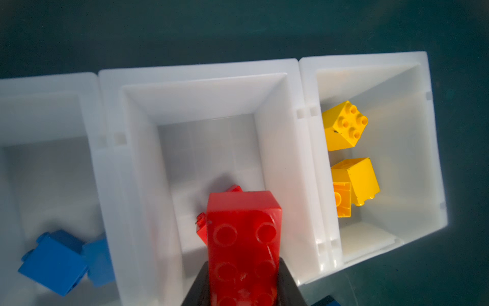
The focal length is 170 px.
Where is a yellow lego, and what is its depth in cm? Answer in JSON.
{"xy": [345, 123], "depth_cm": 17.1}
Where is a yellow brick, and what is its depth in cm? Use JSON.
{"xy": [342, 187], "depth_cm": 18.2}
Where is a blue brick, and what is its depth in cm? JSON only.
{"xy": [55, 266], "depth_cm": 13.9}
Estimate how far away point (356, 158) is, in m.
0.200
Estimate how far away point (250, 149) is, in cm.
18.8
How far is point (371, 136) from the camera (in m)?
0.187
